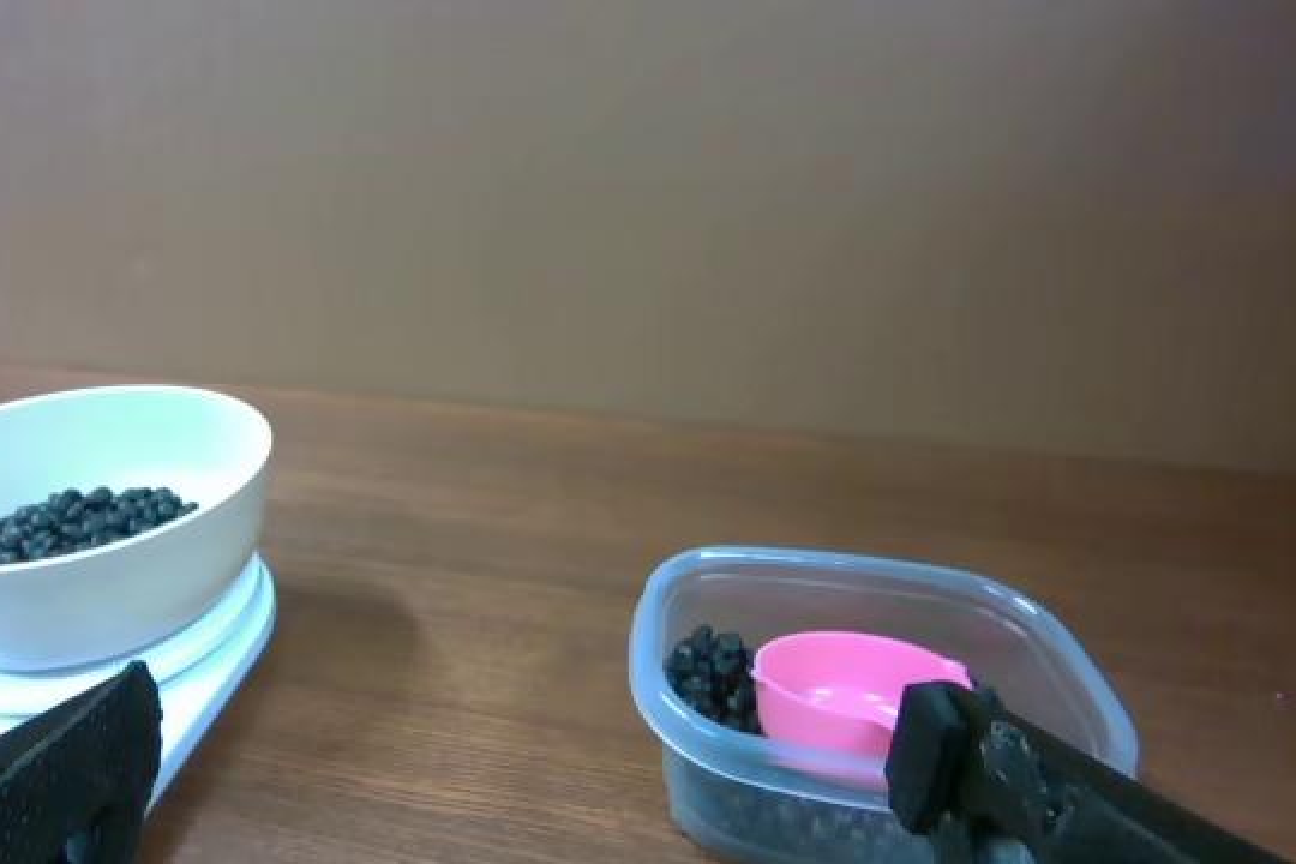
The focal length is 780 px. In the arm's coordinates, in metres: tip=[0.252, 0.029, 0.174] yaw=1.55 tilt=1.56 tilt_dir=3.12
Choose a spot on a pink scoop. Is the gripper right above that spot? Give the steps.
Pink scoop: pixel (831, 675)
Where the gripper would land: below the picture
Offset right in the picture: about 0.117 m
Offset up in the picture: about 0.164 m
Picture right, in the arm's axes = (cos(yaw), sin(yaw)) = (cos(1.55), sin(1.55)) = (0.021, 1.000)
Picture up, in the arm's axes = (-sin(yaw), cos(yaw)) = (-1.000, 0.021)
Move = offset right * picture right + offset up * picture up = 0.117 * (0.021, 1.000) + 0.164 * (-1.000, 0.021) = (-0.162, 0.120) m
Goal = tip + move = (0.252, 0.029) + (-0.162, 0.120) = (0.090, 0.149) m
Distance to move = sqrt((-0.162)^2 + 0.120^2) = 0.202 m
Lined up (within 0.02 m)? 0.202 >= 0.02, so no
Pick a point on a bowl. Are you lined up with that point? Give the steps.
Bowl: pixel (54, 613)
Where the gripper would land: below the picture
Offset right in the picture: about -0.171 m
Offset up in the picture: about 0.148 m
Picture right, in the arm's axes = (cos(yaw), sin(yaw)) = (cos(1.55), sin(1.55)) = (0.021, 1.000)
Picture up, in the arm's axes = (-sin(yaw), cos(yaw)) = (-1.000, 0.021)
Move = offset right * picture right + offset up * picture up = -0.171 * (0.021, 1.000) + 0.148 * (-1.000, 0.021) = (-0.152, -0.168) m
Goal = tip + move = (0.252, 0.029) + (-0.152, -0.168) = (0.100, -0.139) m
Distance to move = sqrt((-0.152)^2 + (-0.168)^2) = 0.227 m
Lined up (within 0.02 m)? 0.227 >= 0.02, so no
